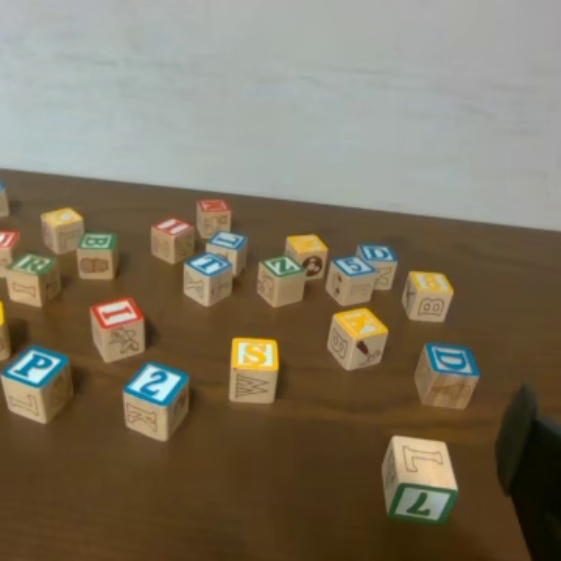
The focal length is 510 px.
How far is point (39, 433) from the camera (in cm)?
29.9
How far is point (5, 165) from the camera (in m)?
0.65
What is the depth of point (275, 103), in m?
0.56
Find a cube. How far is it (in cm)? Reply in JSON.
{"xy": [419, 477], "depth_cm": 25.6}
